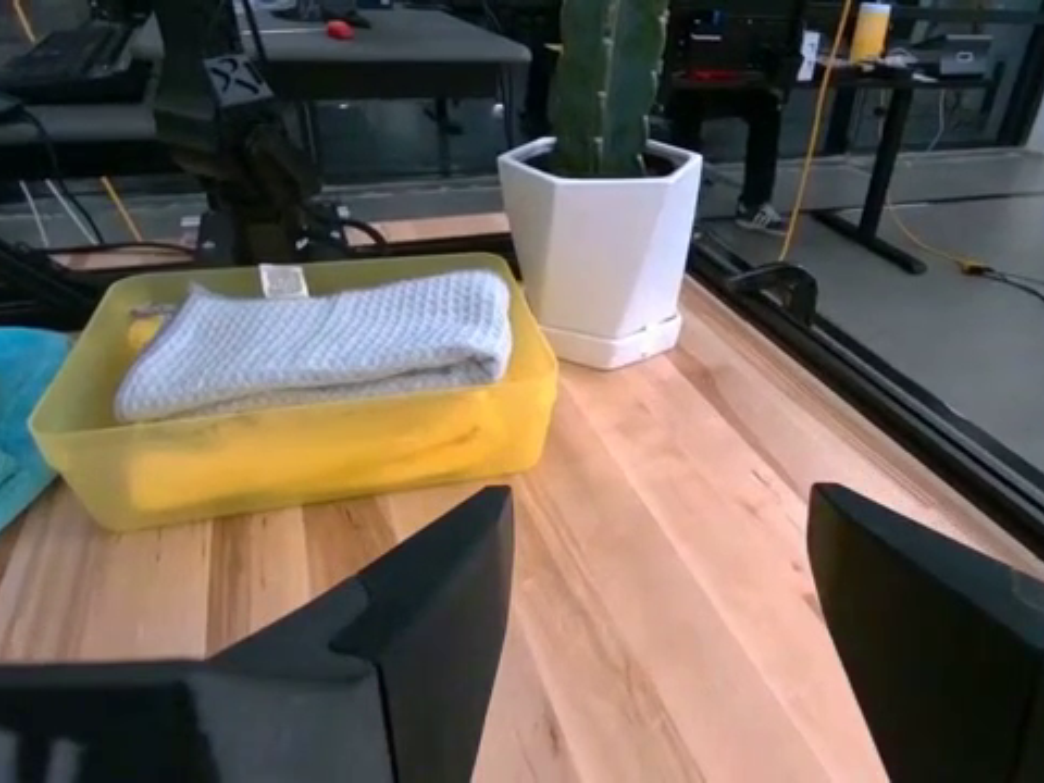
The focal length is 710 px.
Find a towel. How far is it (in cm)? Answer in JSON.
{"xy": [412, 336], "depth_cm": 38.0}
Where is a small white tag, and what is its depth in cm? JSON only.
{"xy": [281, 279], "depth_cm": 42.5}
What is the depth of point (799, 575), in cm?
36.8
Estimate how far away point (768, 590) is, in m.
0.36
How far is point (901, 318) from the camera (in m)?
2.60
